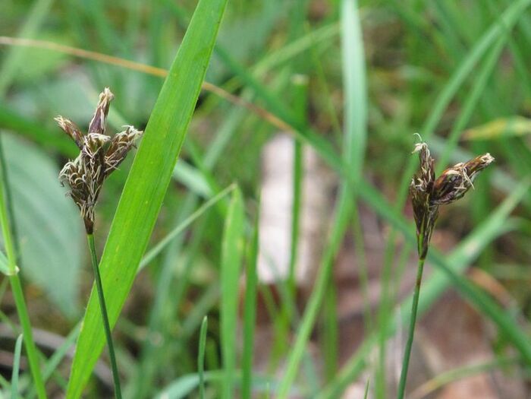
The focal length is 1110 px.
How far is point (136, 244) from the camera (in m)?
0.156
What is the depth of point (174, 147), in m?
0.154
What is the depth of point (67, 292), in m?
0.267
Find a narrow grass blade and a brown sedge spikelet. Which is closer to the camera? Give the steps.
Narrow grass blade: at (183, 226), depth ≈ 18.0 cm
Brown sedge spikelet: at (93, 157), depth ≈ 14.0 cm
Compare the depths: 14.0 < 18.0
Closer: brown sedge spikelet
